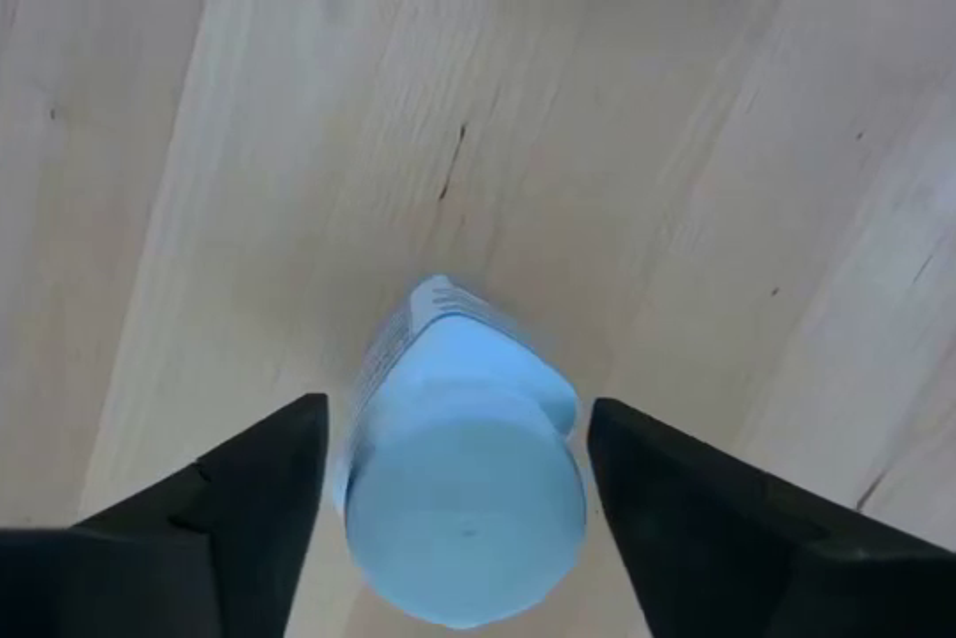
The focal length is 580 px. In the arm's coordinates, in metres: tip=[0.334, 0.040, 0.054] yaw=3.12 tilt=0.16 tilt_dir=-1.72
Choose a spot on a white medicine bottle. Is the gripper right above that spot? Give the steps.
White medicine bottle: pixel (468, 505)
Where the gripper would land: (461, 424)
Gap right in the picture: about -0.002 m
Gap up in the picture: about -0.006 m
Picture right, in the arm's axes = (cos(yaw), sin(yaw)) = (cos(3.12), sin(3.12)) = (-1.000, 0.022)
Picture up, in the arm's axes = (-sin(yaw), cos(yaw)) = (-0.022, -1.000)
Move = gap right * picture right + gap up * picture up = -0.002 * (-1.000, 0.022) + (-0.006) * (-0.022, -1.000) = (0.002, 0.006) m
Goal = tip + move = (0.334, 0.040) + (0.002, 0.006) = (0.336, 0.046) m
Distance to move = sqrt(0.002^2 + 0.006^2) = 0.006 m
Lined up (within 0.02 m)? 0.006 < 0.02, so yes
